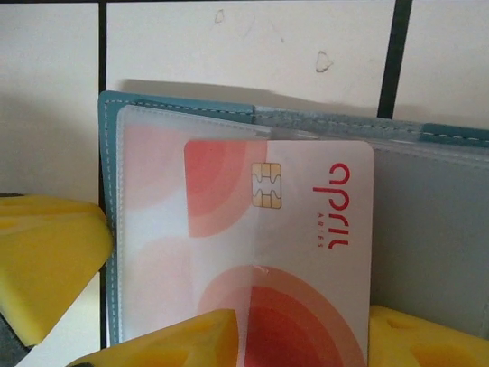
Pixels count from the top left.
Input: Give me the fingertip distance to the open card holder at pixel (451, 229). [inches] Format: JSON
Output: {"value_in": 1.8}
Input: From what the wrist cam shows, up or down to be dead-on the credit card at pixel (289, 247)? Format: JSON
Output: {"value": "up"}
Input: What's the depth of the credit card at pixel (289, 247) in this frame? [inches] Format: JSON
Output: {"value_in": 3.4}
